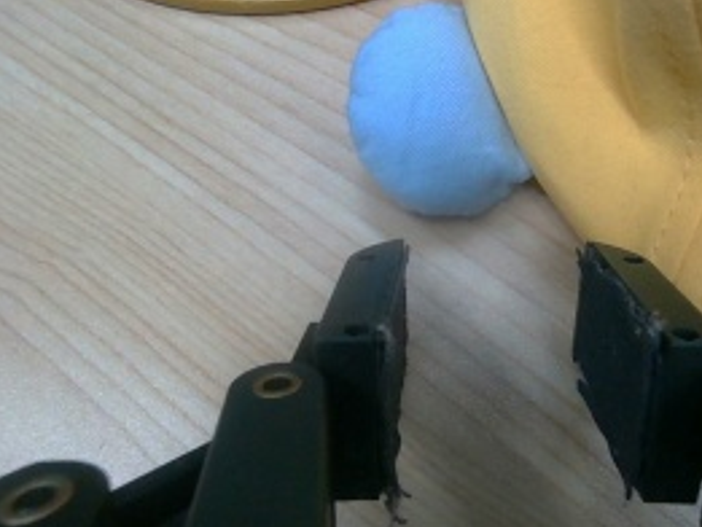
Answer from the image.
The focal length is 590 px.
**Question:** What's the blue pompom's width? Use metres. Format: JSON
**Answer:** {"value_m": 0.027}

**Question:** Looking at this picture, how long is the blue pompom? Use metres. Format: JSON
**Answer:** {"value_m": 0.042}

